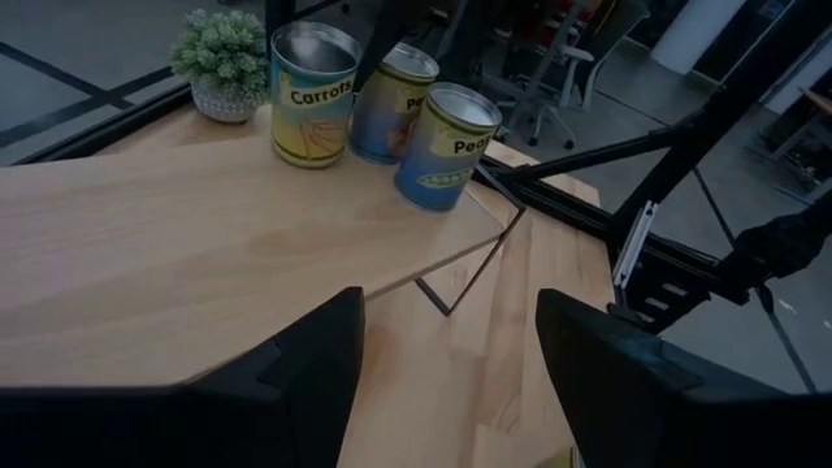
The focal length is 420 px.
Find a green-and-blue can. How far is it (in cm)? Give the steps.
Position in the image: (445, 146)
Endpoints: (415, 204), (472, 90)
Size in the image = √((472 − 415)² + (204 − 90)²) = 127 px
True size ≈ 11.3 cm
Distance = focal length × true size / size in the image = 420 × 11.3 / 127 = 37.4 cm
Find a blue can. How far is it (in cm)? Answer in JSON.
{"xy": [390, 104], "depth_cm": 38.4}
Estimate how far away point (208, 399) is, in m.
0.039
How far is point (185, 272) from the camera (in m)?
0.263
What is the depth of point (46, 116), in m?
1.734
